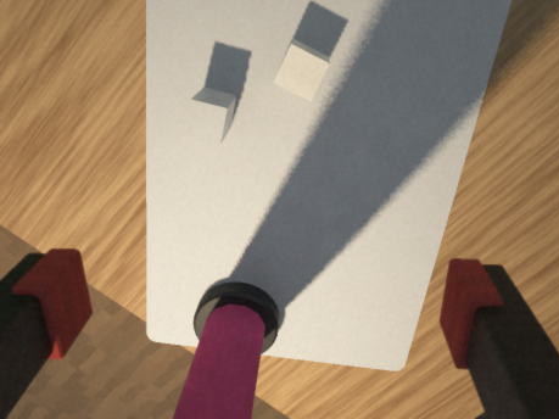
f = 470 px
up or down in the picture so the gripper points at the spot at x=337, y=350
down

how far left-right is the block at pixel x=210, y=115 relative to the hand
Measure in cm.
left 7.2

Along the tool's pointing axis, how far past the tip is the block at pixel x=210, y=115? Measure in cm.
27.1

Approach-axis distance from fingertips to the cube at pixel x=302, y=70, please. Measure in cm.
28.2

